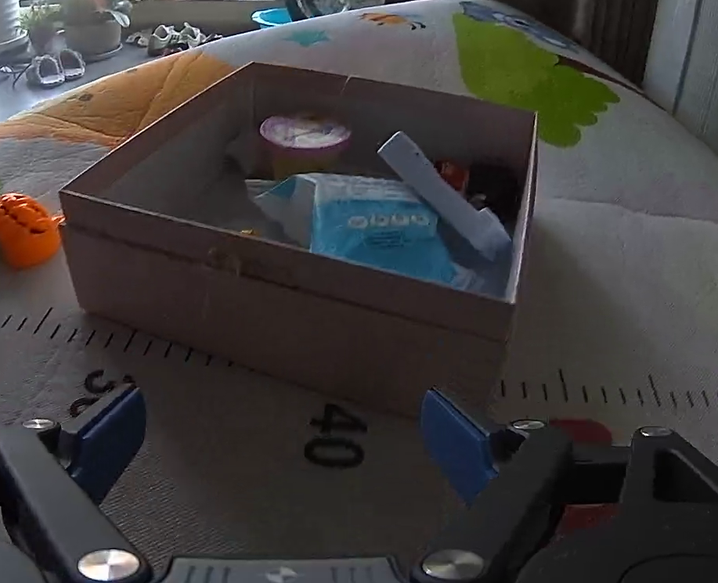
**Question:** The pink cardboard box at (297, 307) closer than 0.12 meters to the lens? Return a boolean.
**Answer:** False

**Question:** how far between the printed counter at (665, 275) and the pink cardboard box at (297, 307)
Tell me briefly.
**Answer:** My estimate is 0.243 meters.

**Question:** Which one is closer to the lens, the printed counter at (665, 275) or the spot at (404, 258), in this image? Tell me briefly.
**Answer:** Going with the spot at (404, 258).

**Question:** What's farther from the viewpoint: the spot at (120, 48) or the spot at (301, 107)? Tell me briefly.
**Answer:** Probably the spot at (120, 48).

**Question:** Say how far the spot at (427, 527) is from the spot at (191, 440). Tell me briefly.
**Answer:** They're about 0.097 meters apart.

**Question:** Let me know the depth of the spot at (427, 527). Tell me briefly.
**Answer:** Estimated at 0.200 meters.

